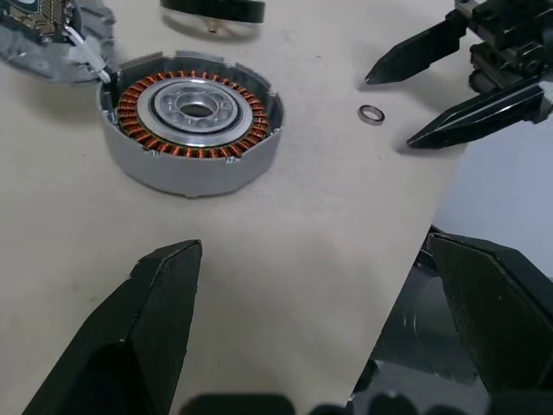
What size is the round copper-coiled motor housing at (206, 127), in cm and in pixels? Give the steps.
Physical size ≈ 8.5 cm
Opposite edges: (100, 104), (277, 143)
Size in the image = √((277 − 100)² + (143 − 104)²) = 181 px
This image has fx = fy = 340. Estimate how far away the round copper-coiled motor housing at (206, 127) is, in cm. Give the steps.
Depth = focal length × physical size / size in the image = 340 × 8.5 / 181 = 16.0 cm
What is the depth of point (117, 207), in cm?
15.4
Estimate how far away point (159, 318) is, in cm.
7.0
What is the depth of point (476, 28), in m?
0.222
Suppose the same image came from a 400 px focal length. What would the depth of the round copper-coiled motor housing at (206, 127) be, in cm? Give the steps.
Depth = focal length × physical size / size in the image = 400 × 8.5 / 181 = 18.8 cm
